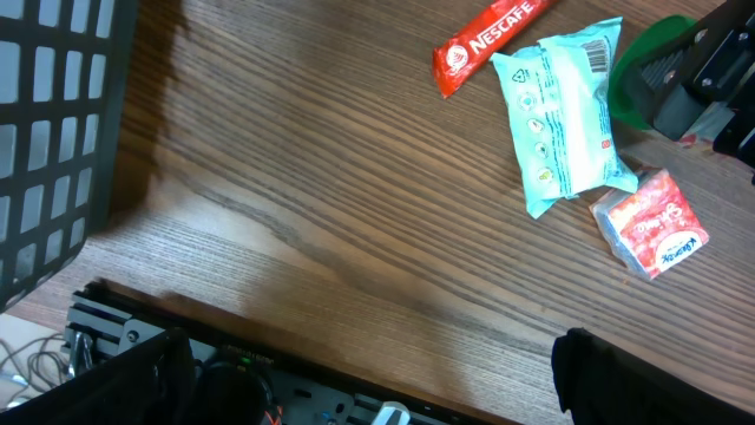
Sighting down the gripper, is the red Nescafe stick sachet within 51 millimeters of that line?
Answer:
No
How far does the hand have to reach forward to get level with the red Nescafe stick sachet, in mm? Just the number.
Answer:
217
Relative to my gripper, is the barcode on the left or the right?
Answer:
right
Checking: how far is the barcode from my camera right now, in mm? Just the number.
Answer:
244
